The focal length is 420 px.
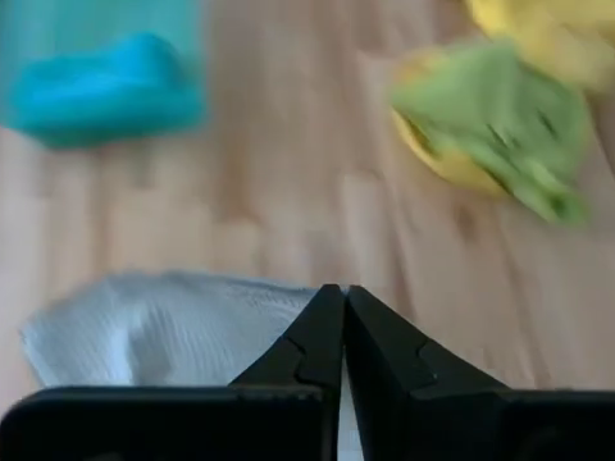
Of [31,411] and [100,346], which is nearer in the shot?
[31,411]

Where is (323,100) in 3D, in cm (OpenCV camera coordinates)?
(1.7, -13.6, 43.5)

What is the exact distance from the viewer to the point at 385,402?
0.068 meters

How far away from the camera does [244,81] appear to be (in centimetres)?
44.4

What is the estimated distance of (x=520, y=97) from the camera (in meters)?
0.374

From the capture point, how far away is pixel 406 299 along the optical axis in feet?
1.204

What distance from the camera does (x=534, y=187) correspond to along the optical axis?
36.0 centimetres

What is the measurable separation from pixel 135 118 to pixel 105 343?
0.691 ft

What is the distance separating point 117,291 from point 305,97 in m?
0.262

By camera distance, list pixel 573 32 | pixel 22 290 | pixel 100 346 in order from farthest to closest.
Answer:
pixel 573 32
pixel 22 290
pixel 100 346

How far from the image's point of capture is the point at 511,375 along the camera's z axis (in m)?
0.346

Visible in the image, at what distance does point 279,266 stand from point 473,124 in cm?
21.7

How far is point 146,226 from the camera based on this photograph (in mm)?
391

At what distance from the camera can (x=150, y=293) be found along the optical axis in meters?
0.343

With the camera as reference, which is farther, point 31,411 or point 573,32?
point 573,32

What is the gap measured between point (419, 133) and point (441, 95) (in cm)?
4.0

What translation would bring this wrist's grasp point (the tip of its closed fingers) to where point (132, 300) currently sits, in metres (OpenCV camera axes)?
(-0.155, 0.037, 0.231)

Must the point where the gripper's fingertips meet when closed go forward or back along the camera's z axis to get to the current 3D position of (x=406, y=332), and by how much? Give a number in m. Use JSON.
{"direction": "back", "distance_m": 0.032}

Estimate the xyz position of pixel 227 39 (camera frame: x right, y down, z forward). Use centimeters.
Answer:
(-8.9, -21.4, 46.4)

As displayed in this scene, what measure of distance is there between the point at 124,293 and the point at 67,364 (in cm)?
6.8

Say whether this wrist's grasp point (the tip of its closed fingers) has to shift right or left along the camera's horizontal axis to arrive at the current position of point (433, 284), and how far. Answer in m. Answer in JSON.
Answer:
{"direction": "right", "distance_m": 0.102}

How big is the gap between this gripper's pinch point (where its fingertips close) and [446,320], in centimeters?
28.1

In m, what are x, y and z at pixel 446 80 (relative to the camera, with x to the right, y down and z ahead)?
(0.126, -0.136, 0.374)

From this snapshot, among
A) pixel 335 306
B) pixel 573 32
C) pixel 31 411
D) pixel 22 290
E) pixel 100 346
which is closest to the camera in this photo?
pixel 31 411

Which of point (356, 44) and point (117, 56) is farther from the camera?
point (356, 44)

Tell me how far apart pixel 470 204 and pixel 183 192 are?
27.6cm

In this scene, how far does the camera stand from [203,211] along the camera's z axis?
39.5cm
